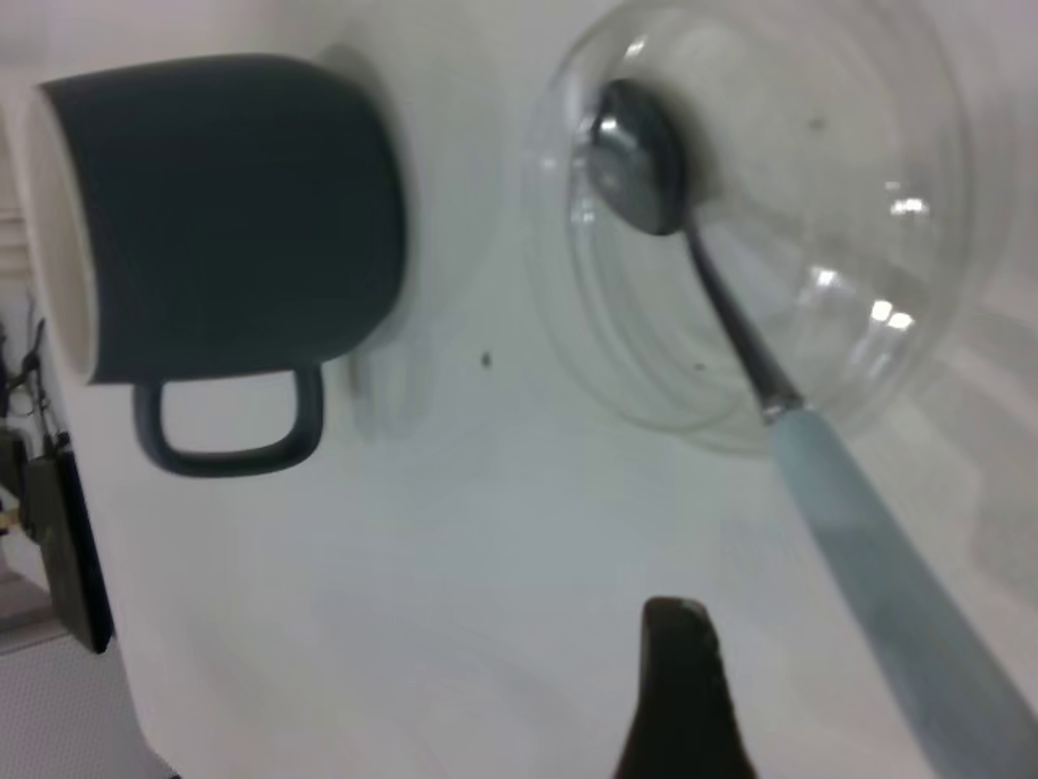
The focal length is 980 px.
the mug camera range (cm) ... 25
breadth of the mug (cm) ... 11
